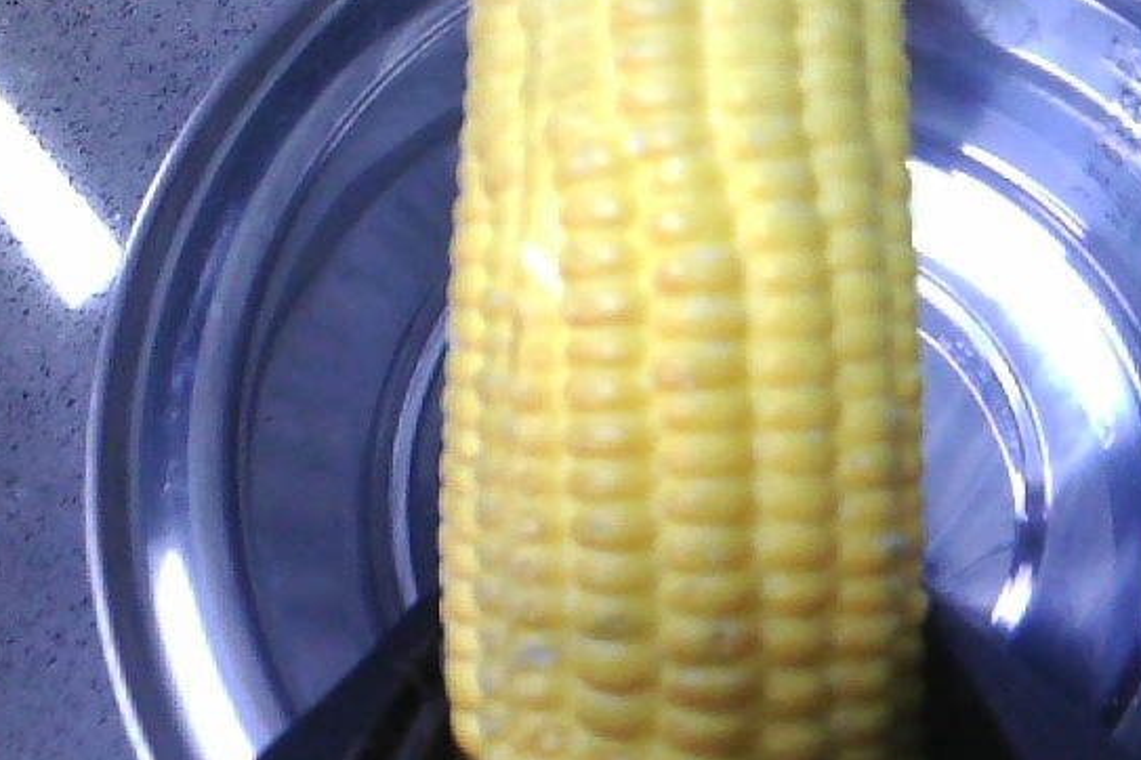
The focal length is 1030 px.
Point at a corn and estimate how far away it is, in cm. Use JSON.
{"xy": [677, 536], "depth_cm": 8.0}
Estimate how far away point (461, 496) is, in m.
0.090
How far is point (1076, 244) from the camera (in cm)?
23.6
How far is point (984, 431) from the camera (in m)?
0.256
